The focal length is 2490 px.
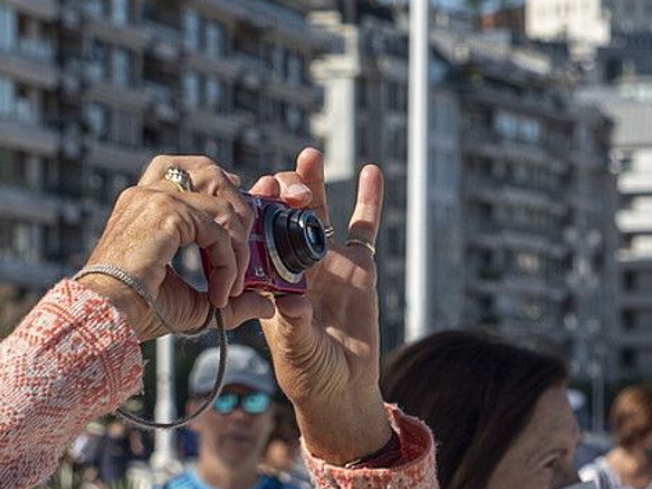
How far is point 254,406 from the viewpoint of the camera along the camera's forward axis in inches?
262

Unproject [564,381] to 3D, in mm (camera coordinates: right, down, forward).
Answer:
(361, 208, 3769)

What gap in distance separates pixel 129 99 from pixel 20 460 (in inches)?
3060

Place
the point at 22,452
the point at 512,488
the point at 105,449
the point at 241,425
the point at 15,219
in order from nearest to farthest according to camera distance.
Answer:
the point at 22,452, the point at 512,488, the point at 241,425, the point at 105,449, the point at 15,219

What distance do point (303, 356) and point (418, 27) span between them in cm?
1143

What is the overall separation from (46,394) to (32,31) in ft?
242

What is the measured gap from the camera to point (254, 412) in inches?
263

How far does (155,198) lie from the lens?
211cm

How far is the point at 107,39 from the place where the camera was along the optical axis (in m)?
78.5

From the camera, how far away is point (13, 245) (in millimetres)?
72480

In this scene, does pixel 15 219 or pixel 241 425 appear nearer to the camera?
pixel 241 425

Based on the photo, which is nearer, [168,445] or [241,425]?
[241,425]

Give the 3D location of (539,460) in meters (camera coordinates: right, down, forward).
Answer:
(0.31, 0.32, 3.67)

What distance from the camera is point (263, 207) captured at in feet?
7.16

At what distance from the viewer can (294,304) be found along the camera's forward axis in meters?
2.30

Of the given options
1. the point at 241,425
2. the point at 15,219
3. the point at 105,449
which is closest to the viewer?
the point at 241,425

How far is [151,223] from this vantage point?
2.08 meters

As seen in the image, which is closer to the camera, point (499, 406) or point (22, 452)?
point (22, 452)

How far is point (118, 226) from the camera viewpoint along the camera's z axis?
6.93 feet

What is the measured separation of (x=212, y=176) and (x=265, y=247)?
0.26 ft

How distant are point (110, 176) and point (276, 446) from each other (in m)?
70.2

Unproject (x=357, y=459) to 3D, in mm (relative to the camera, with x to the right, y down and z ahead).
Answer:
(31, 210, 2438)

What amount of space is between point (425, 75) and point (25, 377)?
39.5 ft
